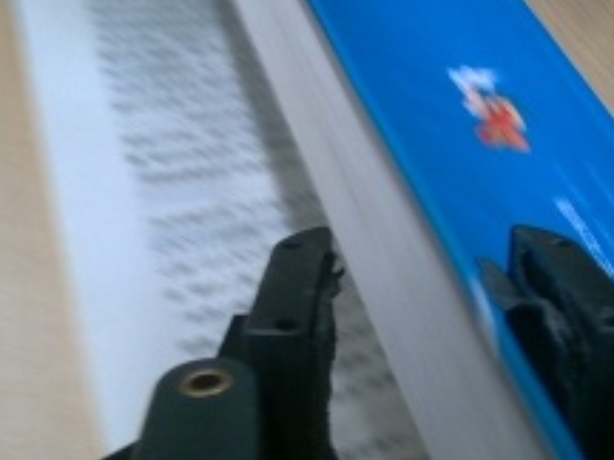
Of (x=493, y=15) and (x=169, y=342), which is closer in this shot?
(x=169, y=342)

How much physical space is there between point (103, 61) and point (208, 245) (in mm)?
78

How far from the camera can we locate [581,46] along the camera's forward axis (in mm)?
264

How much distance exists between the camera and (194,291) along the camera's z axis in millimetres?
170

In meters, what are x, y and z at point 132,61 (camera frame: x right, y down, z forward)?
(-0.058, -0.056, 0.212)

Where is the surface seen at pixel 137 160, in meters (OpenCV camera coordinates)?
(-0.050, -0.021, 0.190)

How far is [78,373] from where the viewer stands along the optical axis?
0.15m

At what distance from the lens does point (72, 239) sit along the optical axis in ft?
0.56

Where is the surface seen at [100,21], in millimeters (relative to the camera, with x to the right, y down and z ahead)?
(-70, -72, 220)

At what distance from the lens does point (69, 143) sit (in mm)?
190

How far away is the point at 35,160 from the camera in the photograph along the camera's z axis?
184mm

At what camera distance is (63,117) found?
19.5 centimetres

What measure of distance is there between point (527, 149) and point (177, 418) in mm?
141

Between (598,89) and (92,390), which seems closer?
(92,390)

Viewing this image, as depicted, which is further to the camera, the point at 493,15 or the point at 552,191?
the point at 493,15

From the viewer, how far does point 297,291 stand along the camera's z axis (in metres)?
0.08

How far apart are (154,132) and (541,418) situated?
0.500ft

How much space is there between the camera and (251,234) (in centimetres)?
18.3

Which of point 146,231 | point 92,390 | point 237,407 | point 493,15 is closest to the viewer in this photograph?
point 237,407

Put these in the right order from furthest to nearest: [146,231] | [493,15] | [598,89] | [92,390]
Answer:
[598,89] → [493,15] → [146,231] → [92,390]

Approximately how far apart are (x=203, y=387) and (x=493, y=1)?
0.19 m

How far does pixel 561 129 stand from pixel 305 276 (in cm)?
12.8

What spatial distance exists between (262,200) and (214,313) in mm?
40
